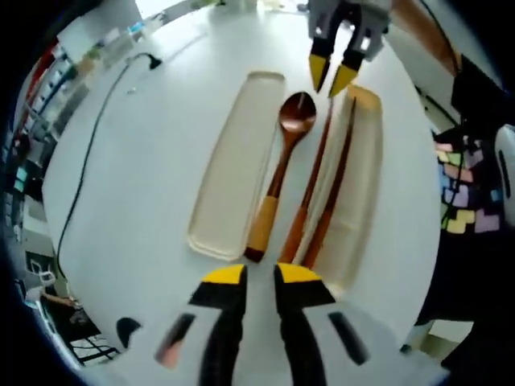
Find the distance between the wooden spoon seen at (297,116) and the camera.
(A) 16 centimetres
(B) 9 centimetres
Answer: A
